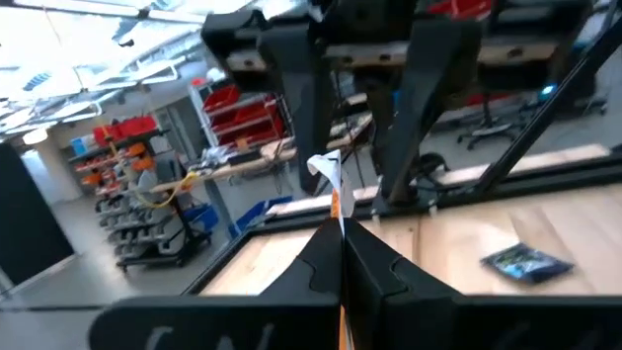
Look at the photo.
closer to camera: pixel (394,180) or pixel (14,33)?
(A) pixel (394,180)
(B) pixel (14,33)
(A)
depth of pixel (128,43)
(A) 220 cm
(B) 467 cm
(B)
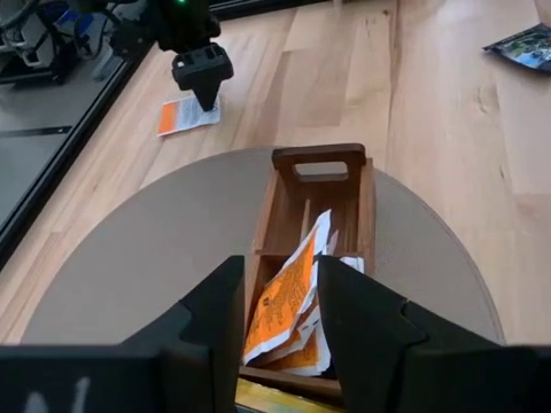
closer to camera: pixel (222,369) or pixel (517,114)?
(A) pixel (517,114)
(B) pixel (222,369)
(B)
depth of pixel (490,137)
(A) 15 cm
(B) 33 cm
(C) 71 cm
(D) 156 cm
(B)
